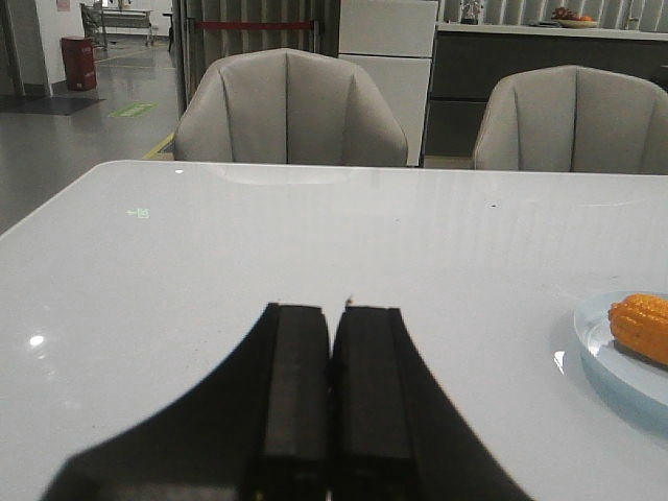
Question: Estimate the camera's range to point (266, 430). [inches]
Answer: Depth: 3.0 in.

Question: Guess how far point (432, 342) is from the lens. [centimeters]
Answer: 43.6 cm from the camera.

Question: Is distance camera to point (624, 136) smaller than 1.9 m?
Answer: yes

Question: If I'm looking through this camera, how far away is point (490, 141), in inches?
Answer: Close to 40.2 in.

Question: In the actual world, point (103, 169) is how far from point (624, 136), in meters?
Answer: They're about 1.005 m apart.

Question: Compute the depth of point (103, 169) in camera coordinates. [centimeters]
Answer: 84.1 cm.

